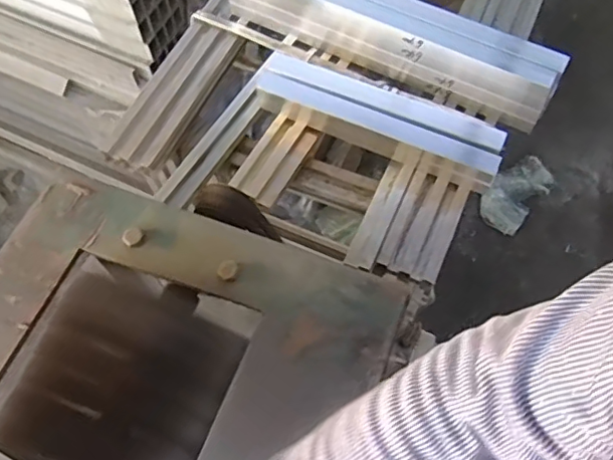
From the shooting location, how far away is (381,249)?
908 mm

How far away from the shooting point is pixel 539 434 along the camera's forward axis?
0.307m

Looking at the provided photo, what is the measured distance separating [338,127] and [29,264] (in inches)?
20.42

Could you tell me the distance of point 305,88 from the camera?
983mm

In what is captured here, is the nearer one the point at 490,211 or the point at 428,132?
the point at 428,132

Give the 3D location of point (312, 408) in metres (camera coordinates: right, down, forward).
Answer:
(0.007, 0.199, 0.632)

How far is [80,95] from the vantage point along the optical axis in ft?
4.916

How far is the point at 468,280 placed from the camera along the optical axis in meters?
1.485

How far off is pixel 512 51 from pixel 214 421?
74.1 cm

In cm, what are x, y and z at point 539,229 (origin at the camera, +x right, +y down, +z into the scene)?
(65.1, -0.2, 155.6)

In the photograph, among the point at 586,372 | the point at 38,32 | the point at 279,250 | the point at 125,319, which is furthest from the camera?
the point at 38,32

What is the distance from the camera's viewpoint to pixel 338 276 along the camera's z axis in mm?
697

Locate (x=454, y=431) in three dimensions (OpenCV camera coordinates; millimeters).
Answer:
(94, 128, 353)

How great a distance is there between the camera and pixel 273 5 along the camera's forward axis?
1.076 meters

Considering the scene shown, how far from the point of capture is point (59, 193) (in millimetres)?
752

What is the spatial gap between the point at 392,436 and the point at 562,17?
1.795 m

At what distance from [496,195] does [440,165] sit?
0.713m

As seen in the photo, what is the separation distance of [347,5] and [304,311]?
0.588 m

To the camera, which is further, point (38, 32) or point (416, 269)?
point (38, 32)

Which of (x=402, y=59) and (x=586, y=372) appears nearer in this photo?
(x=586, y=372)

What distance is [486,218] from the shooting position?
1.549 m

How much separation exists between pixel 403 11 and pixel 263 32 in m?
0.292

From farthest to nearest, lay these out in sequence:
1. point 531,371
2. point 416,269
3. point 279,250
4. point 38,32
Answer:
point 38,32
point 416,269
point 279,250
point 531,371
